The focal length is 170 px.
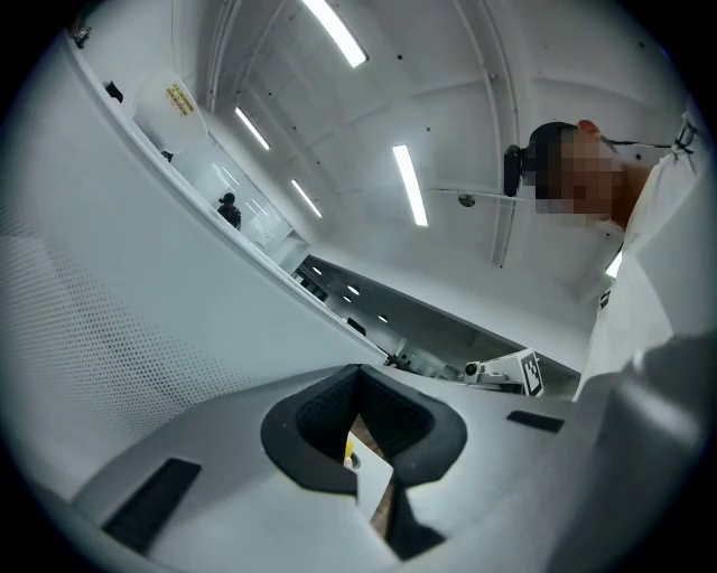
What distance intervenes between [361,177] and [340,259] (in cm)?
221.2

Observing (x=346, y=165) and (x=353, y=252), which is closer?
(x=346, y=165)

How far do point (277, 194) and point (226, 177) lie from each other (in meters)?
1.485

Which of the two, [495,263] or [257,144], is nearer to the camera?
[495,263]

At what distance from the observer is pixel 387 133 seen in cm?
223.4

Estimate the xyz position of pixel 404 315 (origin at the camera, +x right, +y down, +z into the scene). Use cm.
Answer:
(141.4, 92.1, 488.1)

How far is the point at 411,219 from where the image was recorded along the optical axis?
354.8 cm

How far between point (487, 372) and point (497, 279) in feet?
11.083

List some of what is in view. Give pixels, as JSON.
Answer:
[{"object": "door", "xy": [145, 291]}]

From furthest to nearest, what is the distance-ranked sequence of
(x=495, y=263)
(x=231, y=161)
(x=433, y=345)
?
(x=433, y=345) > (x=231, y=161) > (x=495, y=263)

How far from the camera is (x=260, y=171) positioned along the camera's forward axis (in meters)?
3.852

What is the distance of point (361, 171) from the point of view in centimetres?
331.5

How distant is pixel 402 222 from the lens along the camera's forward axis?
3802 mm

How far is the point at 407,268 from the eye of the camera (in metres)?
3.623

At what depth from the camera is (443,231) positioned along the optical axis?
3.180 metres

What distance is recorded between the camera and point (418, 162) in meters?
2.360

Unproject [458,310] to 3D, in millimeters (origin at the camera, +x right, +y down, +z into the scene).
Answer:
(1818, 476, 2759)

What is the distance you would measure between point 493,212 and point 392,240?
2356 mm
